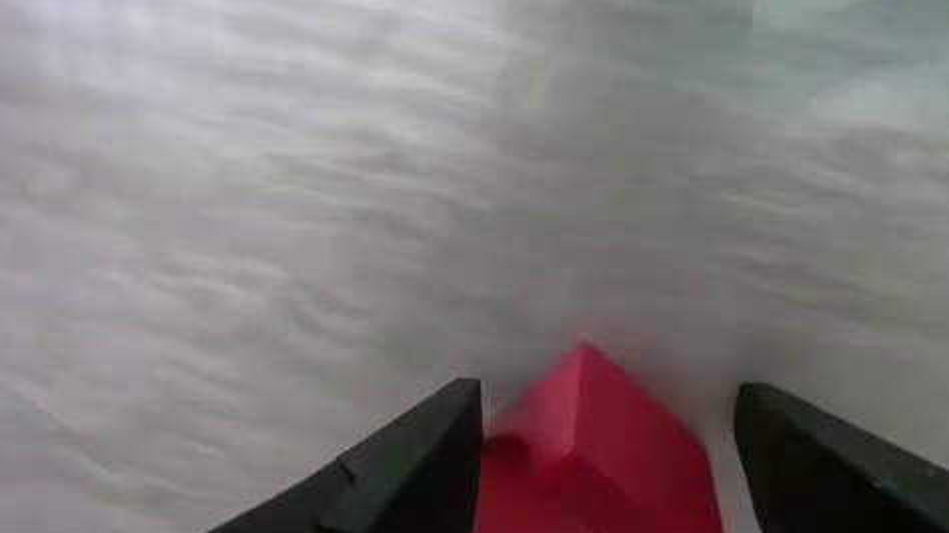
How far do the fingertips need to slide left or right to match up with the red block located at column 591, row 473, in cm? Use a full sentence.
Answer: The side-to-side move that centers the gripper on the red block located at column 591, row 473 is 0.6 cm to the left.
